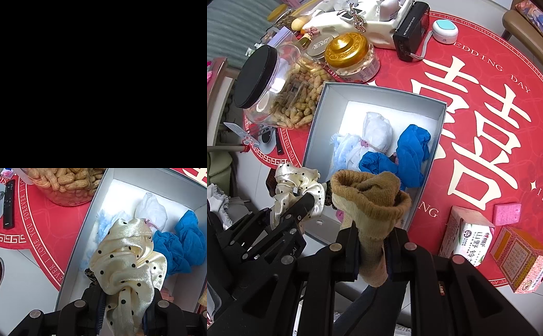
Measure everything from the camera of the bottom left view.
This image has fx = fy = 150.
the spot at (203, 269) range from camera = 0.198m
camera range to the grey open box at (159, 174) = 0.213m
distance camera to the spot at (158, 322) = 0.069m
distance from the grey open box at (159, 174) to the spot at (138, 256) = 0.188m
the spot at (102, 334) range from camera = 0.203m
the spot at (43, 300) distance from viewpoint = 0.729m
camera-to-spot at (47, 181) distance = 0.199m
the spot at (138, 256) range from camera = 0.100m
